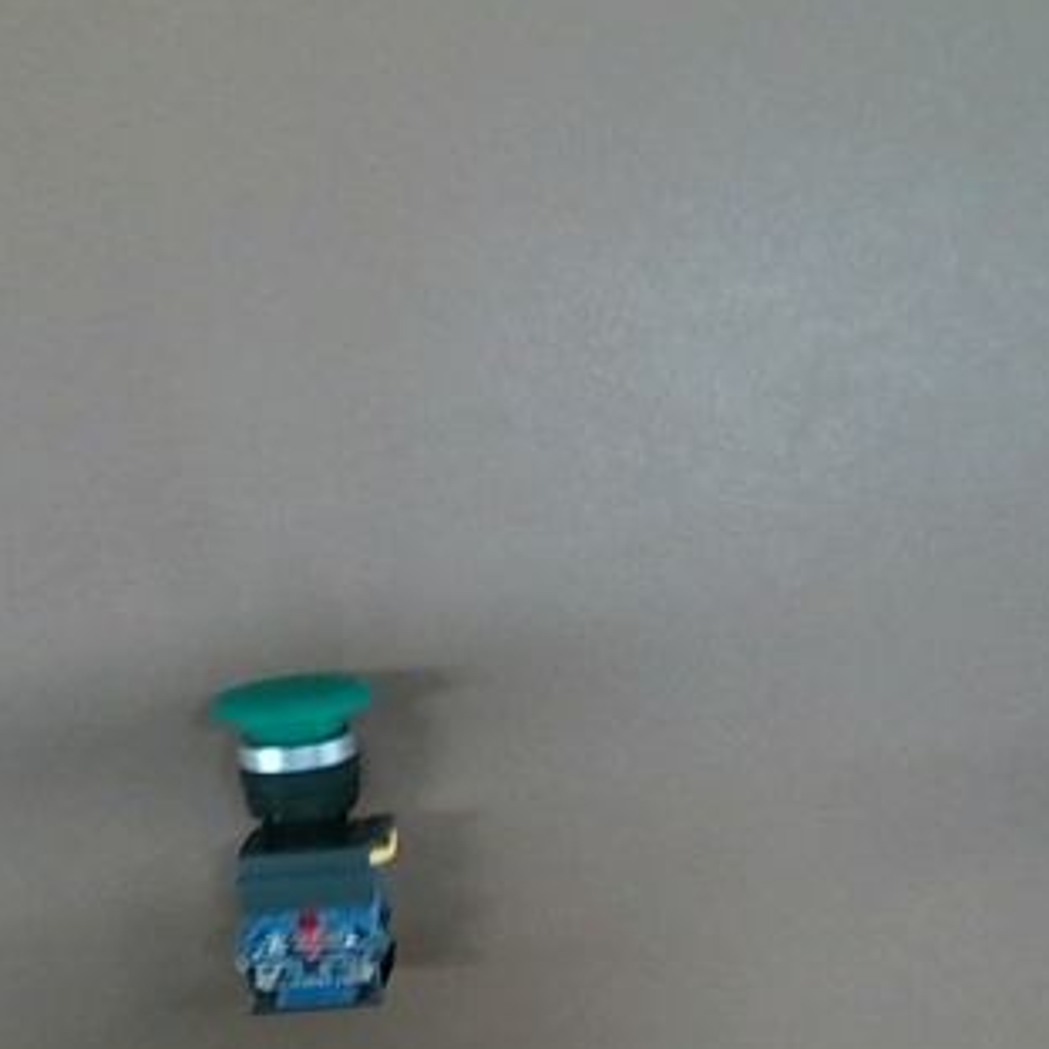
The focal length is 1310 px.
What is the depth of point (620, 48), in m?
0.311
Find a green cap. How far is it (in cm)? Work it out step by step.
Position in the image: (280, 714)
Opposite edges: (217, 718), (368, 704)
Size in the image = √((368 − 217)² + (718 − 704)²) = 152 px
Actual size ≈ 3.6 cm
Distance from the camera = focal length × actual size / size in the image = 1310 × 3.6 / 152 = 31.0 cm
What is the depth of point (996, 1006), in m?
0.338
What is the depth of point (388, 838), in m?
0.323
